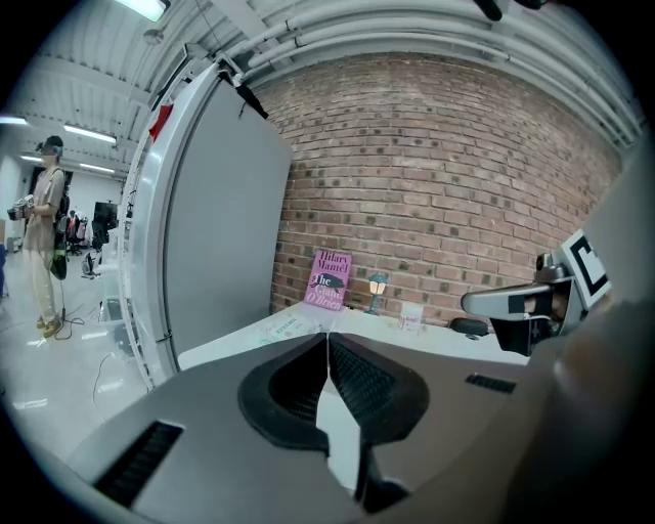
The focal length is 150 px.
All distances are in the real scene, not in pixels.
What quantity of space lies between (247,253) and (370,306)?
53.3 centimetres

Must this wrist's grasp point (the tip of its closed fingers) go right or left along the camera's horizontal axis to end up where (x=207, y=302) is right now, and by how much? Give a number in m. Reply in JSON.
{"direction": "left", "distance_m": 0.403}

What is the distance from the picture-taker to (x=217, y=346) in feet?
0.927

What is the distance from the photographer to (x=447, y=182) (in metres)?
0.528

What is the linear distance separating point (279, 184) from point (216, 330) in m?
0.674

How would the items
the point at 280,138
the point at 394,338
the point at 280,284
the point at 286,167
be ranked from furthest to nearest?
the point at 280,284 > the point at 286,167 > the point at 280,138 > the point at 394,338

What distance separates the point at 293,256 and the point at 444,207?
74.3 centimetres

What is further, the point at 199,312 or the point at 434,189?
the point at 434,189

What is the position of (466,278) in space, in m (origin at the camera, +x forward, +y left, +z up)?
(0.513, -0.583, -0.081)

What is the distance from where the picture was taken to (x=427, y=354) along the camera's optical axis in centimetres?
6.5

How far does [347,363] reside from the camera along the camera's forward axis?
0.249 ft

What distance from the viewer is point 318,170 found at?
736 millimetres

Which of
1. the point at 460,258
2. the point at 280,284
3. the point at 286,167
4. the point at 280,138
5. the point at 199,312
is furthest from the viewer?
the point at 280,284

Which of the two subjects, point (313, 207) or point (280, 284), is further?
point (280, 284)

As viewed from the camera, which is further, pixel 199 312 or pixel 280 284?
pixel 280 284

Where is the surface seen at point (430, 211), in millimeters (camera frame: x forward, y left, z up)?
(563, -437, 203)

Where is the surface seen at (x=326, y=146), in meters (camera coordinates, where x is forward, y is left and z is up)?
(0.718, -0.005, 0.602)

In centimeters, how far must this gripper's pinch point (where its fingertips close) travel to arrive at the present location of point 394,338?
28.0

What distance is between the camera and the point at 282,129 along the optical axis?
821mm

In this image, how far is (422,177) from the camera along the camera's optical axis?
568mm

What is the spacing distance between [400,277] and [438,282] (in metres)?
0.164

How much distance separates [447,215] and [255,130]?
841mm

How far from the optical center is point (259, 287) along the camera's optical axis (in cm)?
67.6

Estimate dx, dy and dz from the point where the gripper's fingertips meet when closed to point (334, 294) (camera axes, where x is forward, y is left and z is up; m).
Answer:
(0.521, -0.025, -0.091)

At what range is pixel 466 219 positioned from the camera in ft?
1.668

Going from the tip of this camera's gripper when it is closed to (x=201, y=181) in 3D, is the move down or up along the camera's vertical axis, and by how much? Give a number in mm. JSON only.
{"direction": "up", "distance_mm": 278}

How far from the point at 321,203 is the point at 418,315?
62.6 centimetres
